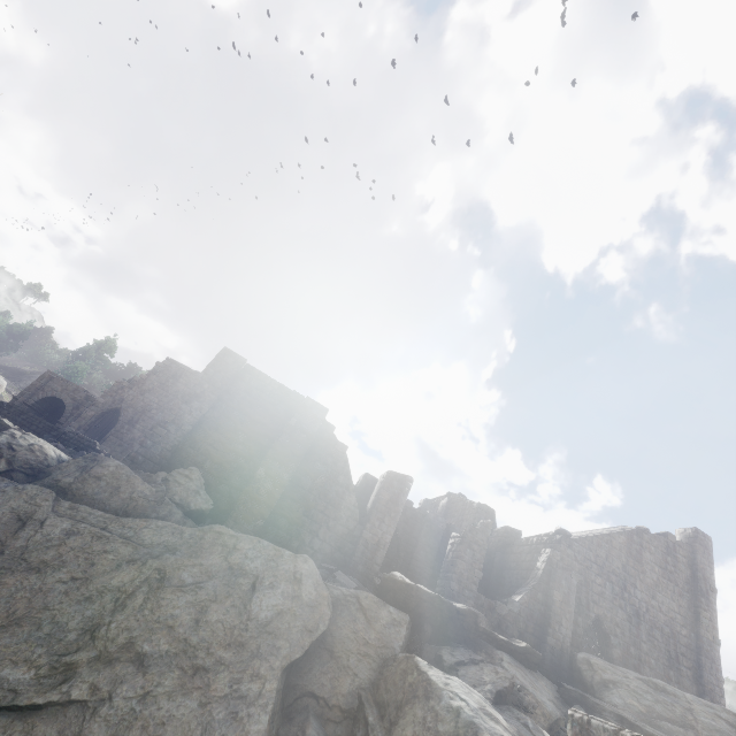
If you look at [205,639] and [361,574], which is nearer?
[205,639]

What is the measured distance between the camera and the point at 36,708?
7.09 metres

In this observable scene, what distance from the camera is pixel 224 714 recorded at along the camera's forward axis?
7750 millimetres

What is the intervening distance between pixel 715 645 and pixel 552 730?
51.6 ft

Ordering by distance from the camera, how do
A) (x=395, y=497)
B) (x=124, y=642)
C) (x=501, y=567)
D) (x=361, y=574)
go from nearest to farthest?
(x=124, y=642)
(x=361, y=574)
(x=395, y=497)
(x=501, y=567)

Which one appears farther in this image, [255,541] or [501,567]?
[501,567]

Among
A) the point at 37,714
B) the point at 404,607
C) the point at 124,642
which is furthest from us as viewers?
the point at 404,607

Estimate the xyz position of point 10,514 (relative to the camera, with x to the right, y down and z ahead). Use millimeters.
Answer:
(-9673, 3972, 9969)

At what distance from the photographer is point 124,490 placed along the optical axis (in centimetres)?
1219

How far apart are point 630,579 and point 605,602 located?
2451 mm

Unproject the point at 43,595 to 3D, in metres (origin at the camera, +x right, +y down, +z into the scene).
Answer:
(-7.63, 5.33, 8.64)

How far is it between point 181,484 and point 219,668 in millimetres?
6298

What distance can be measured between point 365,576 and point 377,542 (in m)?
1.45

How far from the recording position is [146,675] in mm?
7992

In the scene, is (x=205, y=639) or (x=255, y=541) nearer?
(x=205, y=639)

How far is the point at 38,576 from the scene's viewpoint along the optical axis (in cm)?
891

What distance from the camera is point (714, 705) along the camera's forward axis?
14.2m

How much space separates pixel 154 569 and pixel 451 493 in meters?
29.1

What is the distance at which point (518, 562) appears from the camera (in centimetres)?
2184

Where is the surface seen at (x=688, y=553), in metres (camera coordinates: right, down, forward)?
(19.39, 11.25, 22.28)

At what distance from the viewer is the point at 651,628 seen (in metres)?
19.4

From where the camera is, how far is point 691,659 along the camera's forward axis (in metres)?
19.4

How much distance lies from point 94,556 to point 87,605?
1.25m
